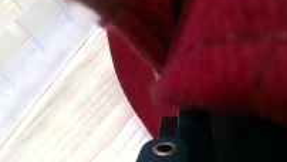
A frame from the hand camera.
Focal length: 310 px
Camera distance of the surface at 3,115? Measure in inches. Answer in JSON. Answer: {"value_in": 11.7}
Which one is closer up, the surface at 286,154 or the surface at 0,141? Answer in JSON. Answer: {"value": "surface at 286,154"}
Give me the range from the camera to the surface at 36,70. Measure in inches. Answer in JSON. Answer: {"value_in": 12.2}
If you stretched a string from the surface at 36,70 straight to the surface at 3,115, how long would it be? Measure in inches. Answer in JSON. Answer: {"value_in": 2.0}
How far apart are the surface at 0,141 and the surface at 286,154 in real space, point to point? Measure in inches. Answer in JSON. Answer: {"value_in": 10.5}
